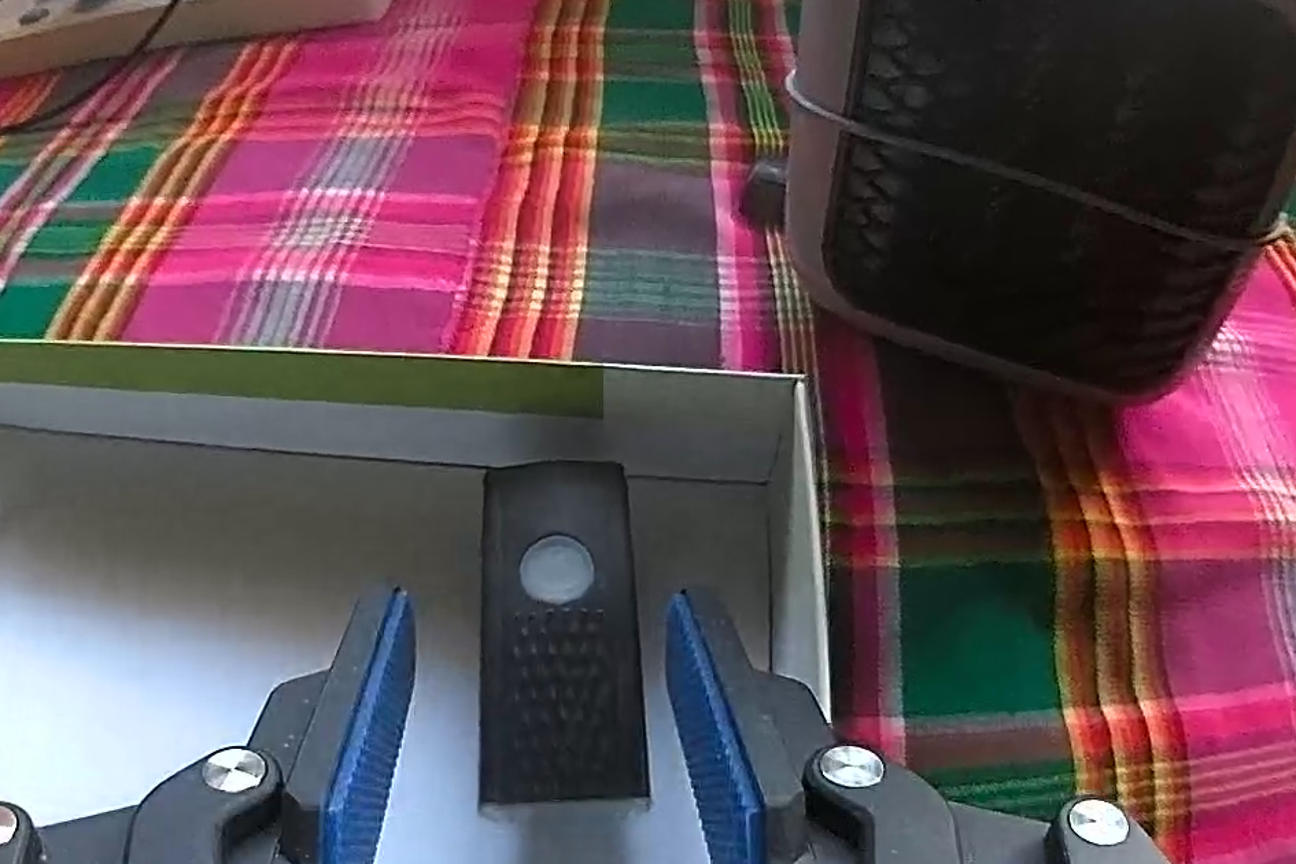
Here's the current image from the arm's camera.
Jaw opening for the black oblong gadget at (x=556, y=667)? Answer: 2.6 centimeters.
Can you estimate how far the black oblong gadget at (x=556, y=667) is from the small heater at (x=1067, y=43)? Answer: 14.3 centimeters.
Give the depth of the small heater relative to the camera. Answer: 12.1 centimeters.
